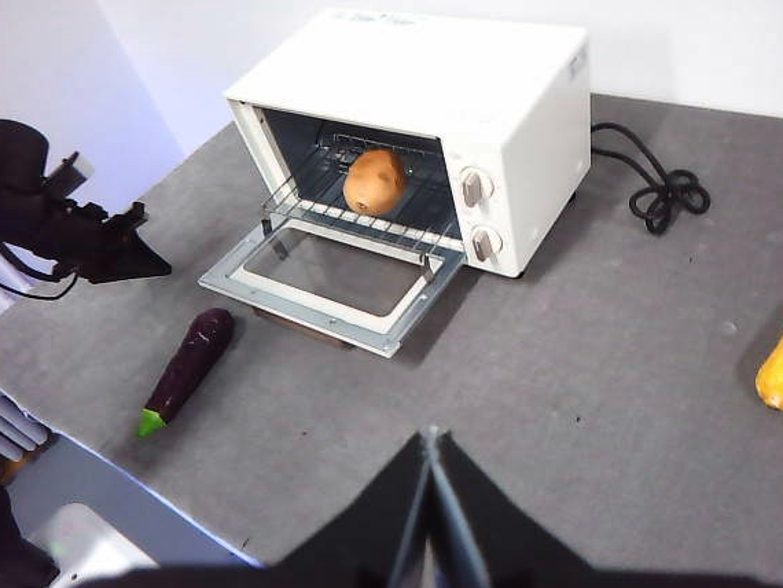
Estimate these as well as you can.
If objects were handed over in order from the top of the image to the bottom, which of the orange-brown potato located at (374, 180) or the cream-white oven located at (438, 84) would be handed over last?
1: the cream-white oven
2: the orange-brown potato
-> 2: the orange-brown potato
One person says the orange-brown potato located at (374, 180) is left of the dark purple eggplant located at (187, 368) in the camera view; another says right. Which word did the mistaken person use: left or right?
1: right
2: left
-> 2: left
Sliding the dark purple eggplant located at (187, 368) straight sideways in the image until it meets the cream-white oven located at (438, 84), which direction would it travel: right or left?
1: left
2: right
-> 2: right
